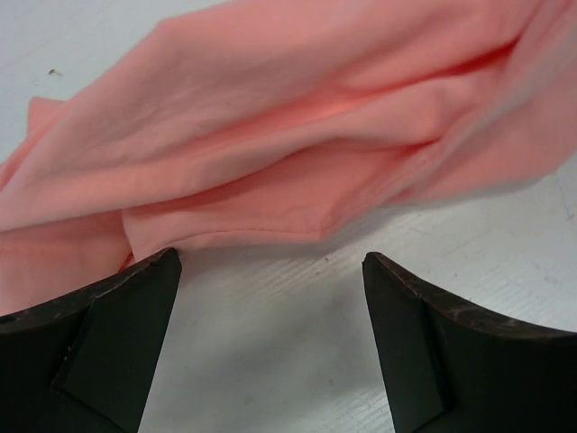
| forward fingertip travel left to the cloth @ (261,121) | 3.8 cm. |
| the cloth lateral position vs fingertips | 0.3 cm to the left. |
